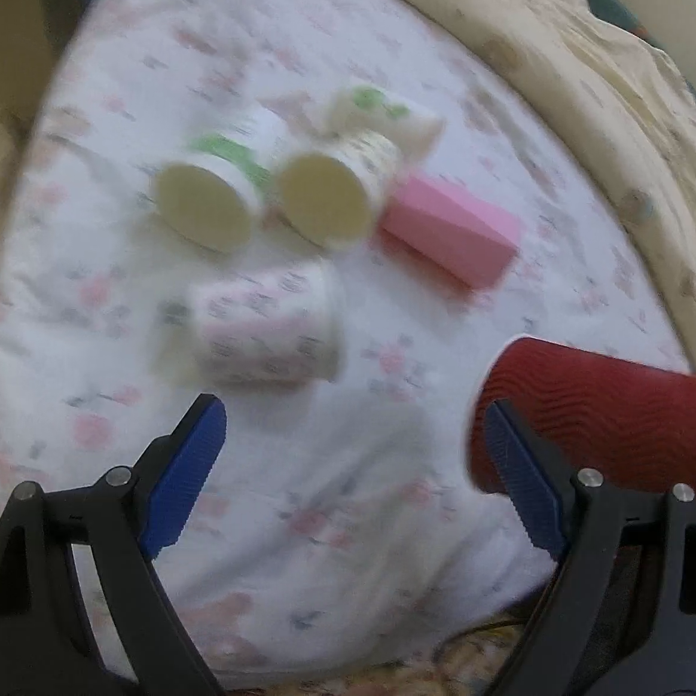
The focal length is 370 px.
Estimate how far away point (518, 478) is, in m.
0.09
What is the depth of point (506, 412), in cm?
10.8
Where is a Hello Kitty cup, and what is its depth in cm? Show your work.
Position in the image: (269, 324)
Edges: (191, 325), (342, 318)
Span in pixels = sqrt((342 - 191)^2 + (325 - 318)^2) = 151 px
Actual span ≈ 7.3 cm
Depth = focal length * actual span / span in pixels = 370 * 7.3 / 151 = 17.9 cm
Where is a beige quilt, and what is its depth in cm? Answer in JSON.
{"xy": [531, 9], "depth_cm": 52.4}
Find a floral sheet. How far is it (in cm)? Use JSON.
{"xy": [339, 540], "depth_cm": 19.1}
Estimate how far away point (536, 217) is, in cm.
36.5
